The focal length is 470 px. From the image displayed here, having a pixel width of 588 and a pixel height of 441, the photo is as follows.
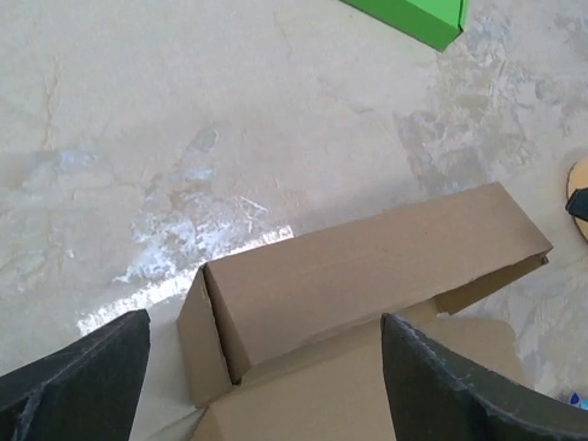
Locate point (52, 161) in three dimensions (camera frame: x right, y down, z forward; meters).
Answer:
(-0.139, -0.034, 0.270)

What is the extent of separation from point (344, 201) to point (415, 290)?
13.6cm

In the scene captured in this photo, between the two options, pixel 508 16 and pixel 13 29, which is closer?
pixel 13 29

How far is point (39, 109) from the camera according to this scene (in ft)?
0.91

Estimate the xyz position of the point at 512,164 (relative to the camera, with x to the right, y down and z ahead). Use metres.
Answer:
(0.190, -0.048, 0.412)

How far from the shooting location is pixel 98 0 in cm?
31.3

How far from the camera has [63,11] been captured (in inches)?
11.86

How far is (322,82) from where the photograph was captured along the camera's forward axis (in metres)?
0.36

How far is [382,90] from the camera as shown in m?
0.38

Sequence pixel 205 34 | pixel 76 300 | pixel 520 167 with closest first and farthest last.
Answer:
pixel 76 300 → pixel 205 34 → pixel 520 167

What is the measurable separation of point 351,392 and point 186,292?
12.1cm

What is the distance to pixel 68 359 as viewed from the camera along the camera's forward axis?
3.88 inches

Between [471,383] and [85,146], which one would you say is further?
[85,146]

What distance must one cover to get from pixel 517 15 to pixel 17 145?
1.535 feet

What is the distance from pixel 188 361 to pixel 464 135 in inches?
11.44

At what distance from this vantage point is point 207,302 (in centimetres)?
19.2

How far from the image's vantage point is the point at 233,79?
0.33m

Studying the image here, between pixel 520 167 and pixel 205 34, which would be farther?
pixel 520 167

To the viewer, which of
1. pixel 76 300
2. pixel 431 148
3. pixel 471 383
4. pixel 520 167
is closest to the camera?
pixel 471 383

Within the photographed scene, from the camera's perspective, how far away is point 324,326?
0.19 m

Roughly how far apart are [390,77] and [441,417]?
0.34m

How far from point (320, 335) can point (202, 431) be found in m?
0.12

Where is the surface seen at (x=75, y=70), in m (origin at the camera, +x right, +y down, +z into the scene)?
(-0.135, -0.092, 0.292)
